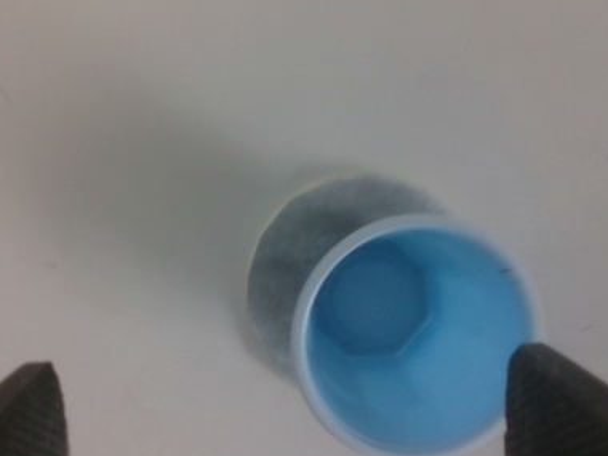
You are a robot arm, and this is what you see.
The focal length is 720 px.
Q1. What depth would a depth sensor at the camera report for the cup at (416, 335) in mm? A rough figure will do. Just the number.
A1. 269

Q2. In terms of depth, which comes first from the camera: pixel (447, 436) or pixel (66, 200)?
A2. pixel (447, 436)

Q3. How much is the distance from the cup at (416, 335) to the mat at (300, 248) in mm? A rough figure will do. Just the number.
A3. 54

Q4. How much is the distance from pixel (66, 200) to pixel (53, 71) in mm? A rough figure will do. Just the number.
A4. 49

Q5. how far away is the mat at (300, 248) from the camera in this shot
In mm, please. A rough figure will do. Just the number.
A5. 275

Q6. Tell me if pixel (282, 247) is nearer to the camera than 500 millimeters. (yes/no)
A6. yes

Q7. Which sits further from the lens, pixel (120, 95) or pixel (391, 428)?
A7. pixel (120, 95)

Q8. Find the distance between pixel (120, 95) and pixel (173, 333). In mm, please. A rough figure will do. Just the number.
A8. 93

